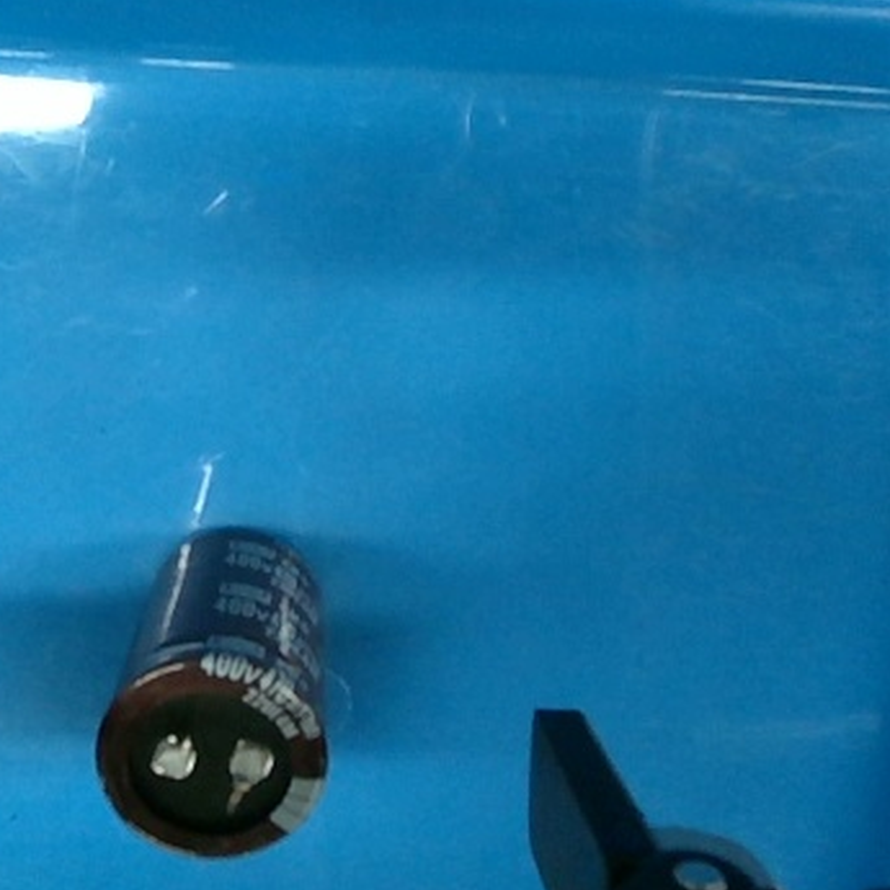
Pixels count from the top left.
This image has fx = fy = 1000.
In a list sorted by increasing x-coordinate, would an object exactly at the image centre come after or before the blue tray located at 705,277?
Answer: before
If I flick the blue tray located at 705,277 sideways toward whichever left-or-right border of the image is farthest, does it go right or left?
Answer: left
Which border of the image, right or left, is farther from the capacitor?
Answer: right
